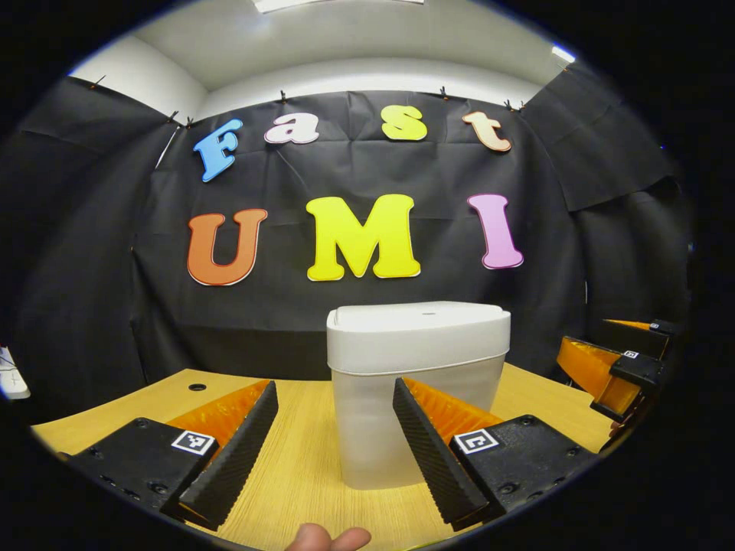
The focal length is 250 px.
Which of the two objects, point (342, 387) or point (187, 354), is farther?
point (187, 354)

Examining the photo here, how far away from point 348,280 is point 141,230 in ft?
2.534

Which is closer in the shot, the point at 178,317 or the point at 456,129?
the point at 178,317

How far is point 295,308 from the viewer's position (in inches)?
26.03

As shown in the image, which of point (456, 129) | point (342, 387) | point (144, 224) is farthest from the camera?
point (456, 129)

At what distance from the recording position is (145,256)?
1.875ft

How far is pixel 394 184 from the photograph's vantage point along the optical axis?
2.412 ft

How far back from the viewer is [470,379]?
0.193m

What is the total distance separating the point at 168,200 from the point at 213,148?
0.301 metres

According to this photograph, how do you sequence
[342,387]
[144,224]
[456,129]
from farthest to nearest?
[456,129]
[144,224]
[342,387]

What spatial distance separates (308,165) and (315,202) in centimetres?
17.2

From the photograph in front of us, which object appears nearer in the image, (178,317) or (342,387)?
(342,387)

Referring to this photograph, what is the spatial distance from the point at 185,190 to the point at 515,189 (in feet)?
3.977

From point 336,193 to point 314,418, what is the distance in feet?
2.300

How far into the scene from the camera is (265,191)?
71.8cm

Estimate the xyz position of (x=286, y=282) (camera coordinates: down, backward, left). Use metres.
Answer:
(0.023, -0.673, 0.231)

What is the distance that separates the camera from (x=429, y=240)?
2.326 ft

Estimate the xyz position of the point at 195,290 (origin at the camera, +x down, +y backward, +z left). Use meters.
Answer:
(0.052, -0.630, 0.537)

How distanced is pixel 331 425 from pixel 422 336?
0.371 metres

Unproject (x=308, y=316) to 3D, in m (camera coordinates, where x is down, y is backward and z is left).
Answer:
(0.131, -0.661, 0.163)

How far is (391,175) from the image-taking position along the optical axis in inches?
29.29

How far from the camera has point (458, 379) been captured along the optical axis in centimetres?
19.1

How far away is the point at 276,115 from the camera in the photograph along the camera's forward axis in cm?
76.0
